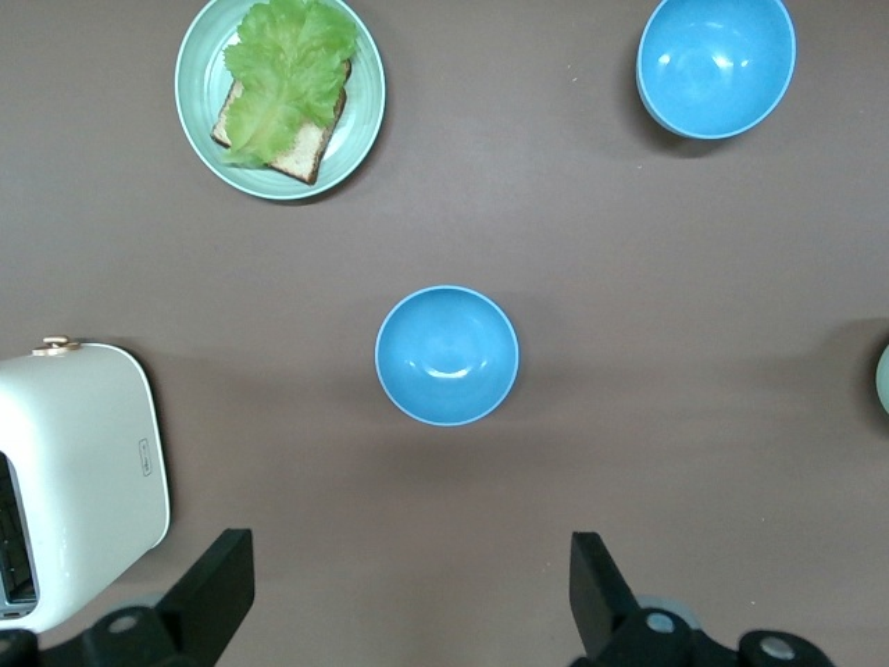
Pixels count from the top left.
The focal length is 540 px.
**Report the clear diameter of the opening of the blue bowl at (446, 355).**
5 inches

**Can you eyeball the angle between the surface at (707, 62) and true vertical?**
88°

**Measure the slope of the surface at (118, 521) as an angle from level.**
89°

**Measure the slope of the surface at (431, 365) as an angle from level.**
8°

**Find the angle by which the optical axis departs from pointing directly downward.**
8°

